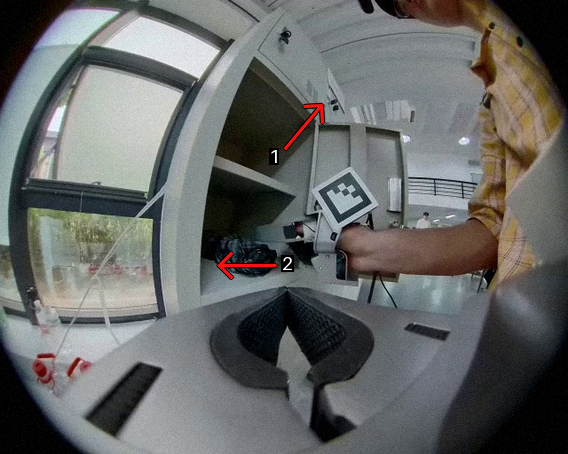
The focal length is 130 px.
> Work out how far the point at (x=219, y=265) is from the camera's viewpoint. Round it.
About 27 cm from the camera.
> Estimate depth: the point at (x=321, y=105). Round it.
Roughly 36 cm from the viewpoint.
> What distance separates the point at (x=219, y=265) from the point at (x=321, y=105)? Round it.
roughly 57 cm
